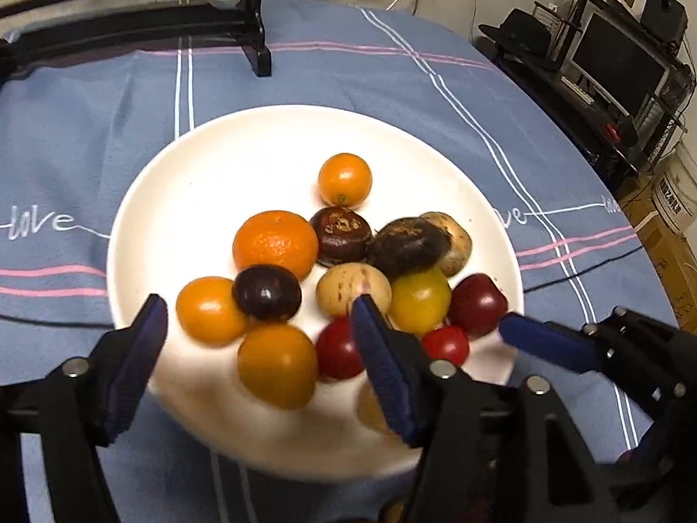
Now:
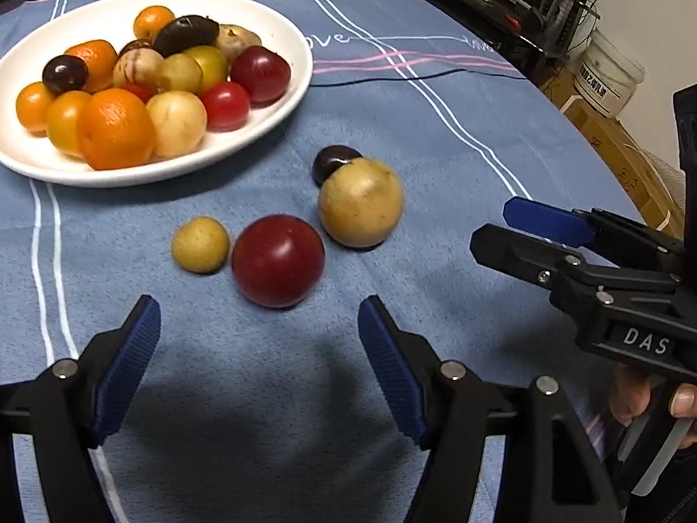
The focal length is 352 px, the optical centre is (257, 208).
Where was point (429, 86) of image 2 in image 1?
[584, 286]
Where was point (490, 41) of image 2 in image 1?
[588, 152]
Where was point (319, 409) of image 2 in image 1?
out of view
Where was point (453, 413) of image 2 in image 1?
on the gripper
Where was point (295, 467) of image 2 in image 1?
out of view
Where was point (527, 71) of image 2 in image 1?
[612, 182]
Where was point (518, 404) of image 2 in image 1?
on the gripper
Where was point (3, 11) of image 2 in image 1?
[108, 55]
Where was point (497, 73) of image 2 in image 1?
[626, 250]
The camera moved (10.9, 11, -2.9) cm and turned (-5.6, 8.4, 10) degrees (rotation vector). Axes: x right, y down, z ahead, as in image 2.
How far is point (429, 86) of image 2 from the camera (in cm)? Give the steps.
Same point in image 1: (584, 286)
Lens distortion: too large to triangulate
Estimated depth: about 27.8 cm
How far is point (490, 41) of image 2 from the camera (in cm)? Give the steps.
Same point in image 1: (588, 152)
Lens distortion: too large to triangulate
Estimated depth: about 78.1 cm
